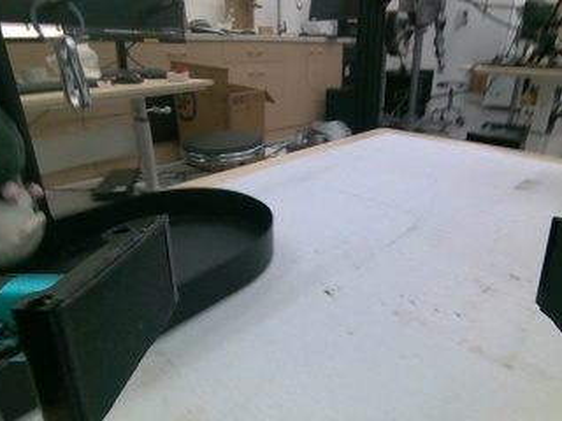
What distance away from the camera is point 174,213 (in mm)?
381

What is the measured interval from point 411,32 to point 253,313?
3.92 meters

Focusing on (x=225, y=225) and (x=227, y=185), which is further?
(x=227, y=185)

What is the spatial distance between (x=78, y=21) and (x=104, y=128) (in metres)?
1.74

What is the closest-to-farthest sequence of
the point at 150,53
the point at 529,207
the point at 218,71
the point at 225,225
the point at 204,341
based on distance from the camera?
the point at 204,341 < the point at 225,225 < the point at 529,207 < the point at 218,71 < the point at 150,53

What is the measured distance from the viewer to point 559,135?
73.34 inches

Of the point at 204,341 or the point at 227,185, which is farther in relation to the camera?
the point at 227,185

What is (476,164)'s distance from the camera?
0.55m

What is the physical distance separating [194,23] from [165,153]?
39.24 inches

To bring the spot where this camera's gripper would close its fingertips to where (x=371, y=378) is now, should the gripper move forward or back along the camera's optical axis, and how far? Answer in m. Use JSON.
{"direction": "forward", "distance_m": 0.086}

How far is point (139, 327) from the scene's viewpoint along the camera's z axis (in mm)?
77

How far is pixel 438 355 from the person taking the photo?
20.8 centimetres

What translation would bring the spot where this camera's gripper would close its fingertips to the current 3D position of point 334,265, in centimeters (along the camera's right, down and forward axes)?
(2.1, 3.8, 18.8)

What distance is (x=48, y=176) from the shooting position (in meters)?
2.25

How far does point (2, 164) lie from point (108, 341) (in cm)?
22.2

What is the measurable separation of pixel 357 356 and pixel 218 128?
2259 millimetres

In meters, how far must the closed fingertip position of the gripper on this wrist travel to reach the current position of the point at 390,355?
0.13

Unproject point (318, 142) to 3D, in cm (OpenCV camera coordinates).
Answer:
(26.4, -46.5, 260.0)

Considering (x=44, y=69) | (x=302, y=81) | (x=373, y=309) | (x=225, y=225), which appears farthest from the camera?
(x=302, y=81)

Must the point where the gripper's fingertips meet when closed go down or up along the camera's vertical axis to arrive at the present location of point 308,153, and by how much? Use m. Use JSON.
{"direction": "up", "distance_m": 0.108}

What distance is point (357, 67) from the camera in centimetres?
153.6

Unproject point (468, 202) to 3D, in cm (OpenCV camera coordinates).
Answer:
(21.2, -0.9, 41.2)

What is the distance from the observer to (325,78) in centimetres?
359.0

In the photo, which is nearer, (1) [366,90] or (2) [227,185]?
(2) [227,185]

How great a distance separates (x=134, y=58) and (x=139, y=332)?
259.4 cm

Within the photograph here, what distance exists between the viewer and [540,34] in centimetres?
197.4

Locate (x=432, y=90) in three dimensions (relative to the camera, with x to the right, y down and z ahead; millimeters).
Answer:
(1699, -1346, 4092)
